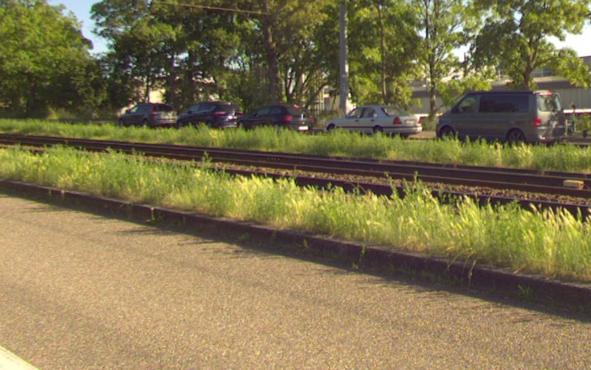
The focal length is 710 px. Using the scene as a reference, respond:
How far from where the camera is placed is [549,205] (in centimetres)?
916

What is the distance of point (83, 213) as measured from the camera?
1023cm

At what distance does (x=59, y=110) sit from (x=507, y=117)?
57.9m

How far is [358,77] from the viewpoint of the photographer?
49808mm

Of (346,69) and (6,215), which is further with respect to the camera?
(346,69)

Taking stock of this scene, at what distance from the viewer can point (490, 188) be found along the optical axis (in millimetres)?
11667

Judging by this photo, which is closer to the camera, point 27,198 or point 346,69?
point 27,198

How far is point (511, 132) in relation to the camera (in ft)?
73.8

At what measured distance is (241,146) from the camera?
2186cm

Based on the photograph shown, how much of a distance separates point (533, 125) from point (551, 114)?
86 cm

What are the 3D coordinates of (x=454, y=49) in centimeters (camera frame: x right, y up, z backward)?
(822, 675, -3547)

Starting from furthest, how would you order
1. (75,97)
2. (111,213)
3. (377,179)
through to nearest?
(75,97) → (377,179) → (111,213)

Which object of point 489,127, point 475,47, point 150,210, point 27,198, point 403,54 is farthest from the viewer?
point 403,54

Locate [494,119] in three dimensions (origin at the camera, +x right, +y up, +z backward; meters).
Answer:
(6.66, 2.08, -22.97)

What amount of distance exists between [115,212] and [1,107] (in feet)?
262

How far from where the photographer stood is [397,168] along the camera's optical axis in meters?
15.4

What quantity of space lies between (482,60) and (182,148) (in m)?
16.1

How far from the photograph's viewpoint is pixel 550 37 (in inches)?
1352

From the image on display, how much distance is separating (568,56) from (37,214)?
28.1 m

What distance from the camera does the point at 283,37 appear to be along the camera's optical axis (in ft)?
159

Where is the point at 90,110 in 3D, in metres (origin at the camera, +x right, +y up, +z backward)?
(-18.07, 6.77, -67.37)

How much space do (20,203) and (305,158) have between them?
8501mm

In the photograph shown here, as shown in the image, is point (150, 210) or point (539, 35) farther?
point (539, 35)
